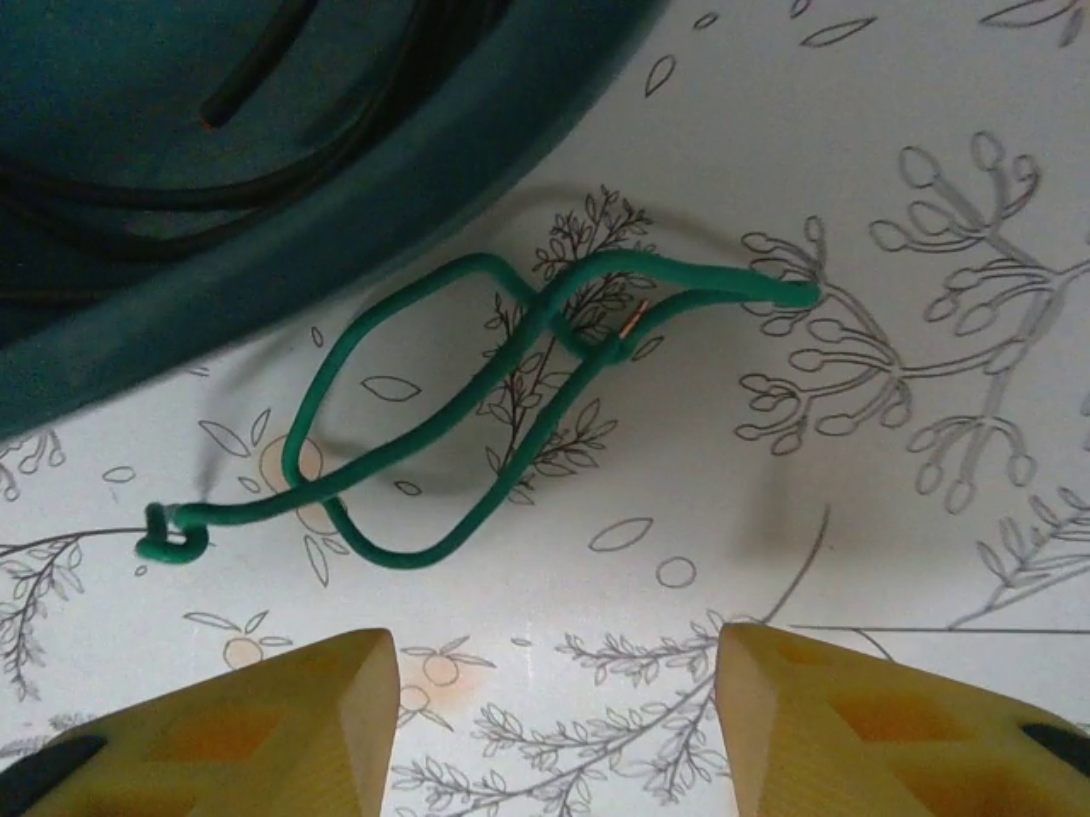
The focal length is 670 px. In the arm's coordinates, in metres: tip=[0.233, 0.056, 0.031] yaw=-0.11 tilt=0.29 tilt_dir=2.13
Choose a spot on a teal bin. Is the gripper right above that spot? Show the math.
Teal bin: pixel (108, 77)
Where the gripper would land: (579, 589)
Gap right in the image: about -0.074 m
Gap up in the image: about 0.084 m
Image right, in the arm's axes = (cos(yaw), sin(yaw)) = (cos(-0.11), sin(-0.11)) = (0.994, -0.110)
Image up, in the arm's axes = (-sin(yaw), cos(yaw)) = (0.110, 0.994)
Move = gap right * image right + gap up * image up = -0.074 * (0.994, -0.110) + 0.084 * (0.110, 0.994) = (-0.064, 0.092) m
Goal = tip + move = (0.233, 0.056) + (-0.064, 0.092) = (0.169, 0.148) m
Length of the move = sqrt((-0.064)^2 + 0.092^2) = 0.112 m
Lined up (within 0.02 m)? 0.112 >= 0.02, so no
